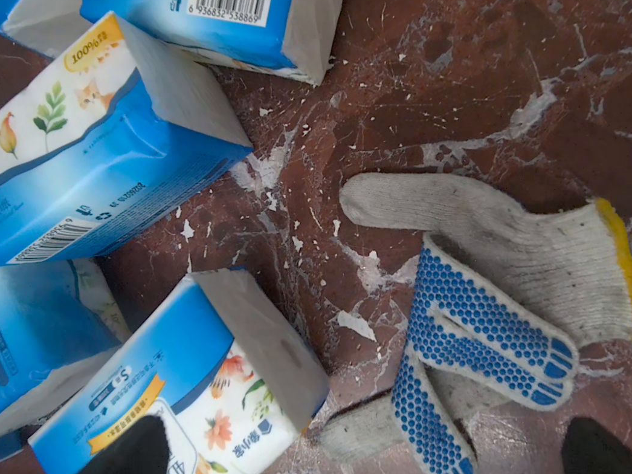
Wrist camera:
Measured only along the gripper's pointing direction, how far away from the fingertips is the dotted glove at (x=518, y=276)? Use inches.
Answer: 4.9 inches.
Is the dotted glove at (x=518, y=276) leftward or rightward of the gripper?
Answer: Right.
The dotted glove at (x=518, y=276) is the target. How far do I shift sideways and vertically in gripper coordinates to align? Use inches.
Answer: Right: 3.4 inches and down: 1.9 inches.
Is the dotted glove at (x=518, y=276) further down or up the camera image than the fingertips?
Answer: Up.
